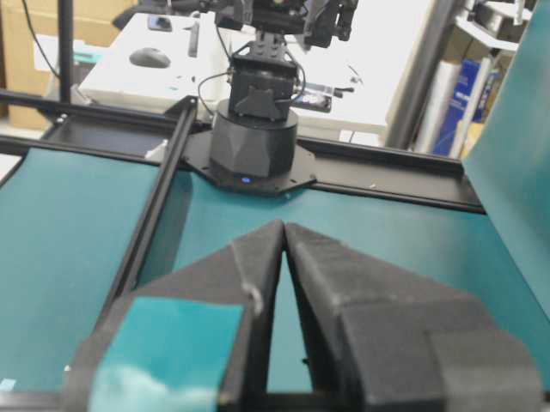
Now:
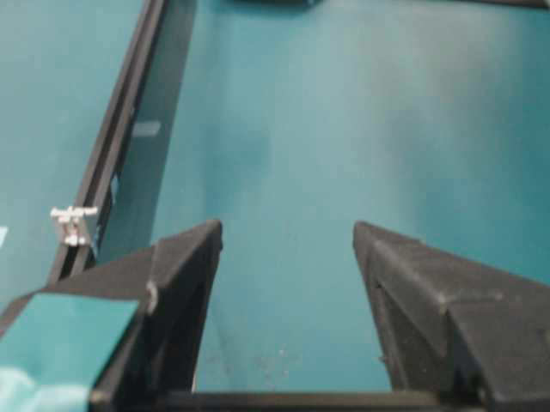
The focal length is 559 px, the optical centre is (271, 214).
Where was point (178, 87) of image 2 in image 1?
[170, 262]
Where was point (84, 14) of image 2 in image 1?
[96, 194]
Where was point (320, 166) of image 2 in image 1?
[287, 337]
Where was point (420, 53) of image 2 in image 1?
[375, 245]
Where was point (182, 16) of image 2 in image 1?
[178, 202]
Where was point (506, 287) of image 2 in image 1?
on the gripper
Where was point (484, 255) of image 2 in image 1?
out of view
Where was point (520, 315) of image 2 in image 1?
on the gripper
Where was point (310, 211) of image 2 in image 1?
[277, 377]
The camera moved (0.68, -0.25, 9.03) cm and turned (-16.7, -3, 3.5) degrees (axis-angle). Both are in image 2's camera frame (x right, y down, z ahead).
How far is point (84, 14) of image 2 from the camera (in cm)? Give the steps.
In image 1: (96, 194)
Lens distortion: small
Corrected for the turn = (96, 194) rotated by (16.7, 3, -3.5) degrees = (114, 37)
Disparity in x = 114 − 84 = 30 px
Pixels from centre = 114 − 271 = -157 px
Depth = (focal length × move right − pixels from centre × move ahead) ÷ disparity = (559 × 0.68 − (-157) × 9.03) ÷ 30 = (380.12 − (-1417.71)) ÷ 30 = 1797.83 ÷ 30 = 59.9 cm
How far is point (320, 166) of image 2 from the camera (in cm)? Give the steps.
In image 1: (287, 337)
Lens distortion: small
Corrected for the turn = (287, 337) rotated by (16.7, 3, -3.5) degrees = (318, 170)
Disparity in y = 170 − 166 = 4 px, too small to triangulate
Depth by eye ≈ 47.0 cm
